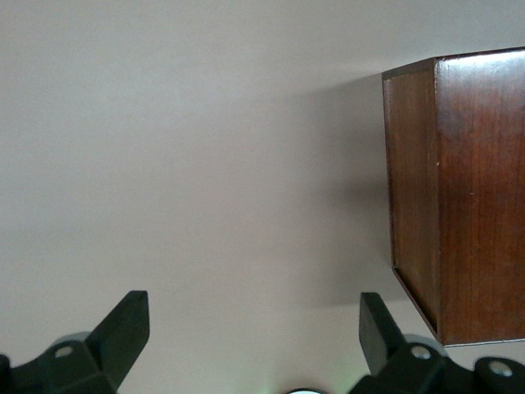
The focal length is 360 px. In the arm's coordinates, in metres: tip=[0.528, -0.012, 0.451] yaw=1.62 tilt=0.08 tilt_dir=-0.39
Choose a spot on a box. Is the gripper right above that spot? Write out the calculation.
Box: at (497, 190)
Spot straight below the gripper: (279, 168)
Error right in the picture ~ 0.248 m
Error up in the picture ~ 0.002 m
Picture right, in the arm's axes = (cos(yaw), sin(yaw)) = (cos(1.62), sin(1.62)) = (-0.049, 0.999)
Picture up, in the arm's axes = (-sin(yaw), cos(yaw)) = (-0.999, -0.049)
Move = error right * picture right + error up * picture up = 0.248 * (-0.049, 0.999) + 0.002 * (-0.999, -0.049) = (-0.014, 0.248) m
Target = tip + move = (0.528, -0.012) + (-0.014, 0.248) = (0.514, 0.236) m
Distance to move = sqrt((-0.014)**2 + 0.248**2) = 0.248 m
Lined up (within 0.02 m)? 0.248 >= 0.02, so no
